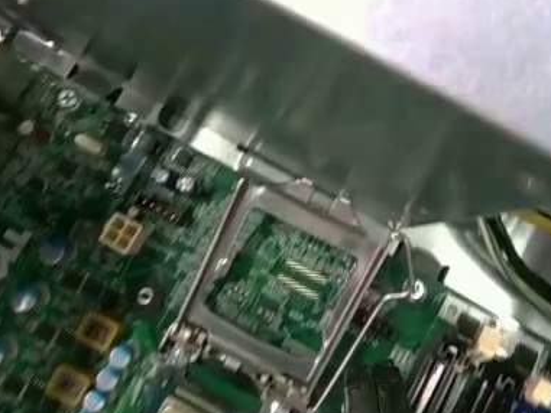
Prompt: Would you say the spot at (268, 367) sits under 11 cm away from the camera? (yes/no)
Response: no

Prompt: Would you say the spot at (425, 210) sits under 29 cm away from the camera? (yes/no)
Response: yes

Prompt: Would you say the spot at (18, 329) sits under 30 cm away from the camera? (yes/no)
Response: yes

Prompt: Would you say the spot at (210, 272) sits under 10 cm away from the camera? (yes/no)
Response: no

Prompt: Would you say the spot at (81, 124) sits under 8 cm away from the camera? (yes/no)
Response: no

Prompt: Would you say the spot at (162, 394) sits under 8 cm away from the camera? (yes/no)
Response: no

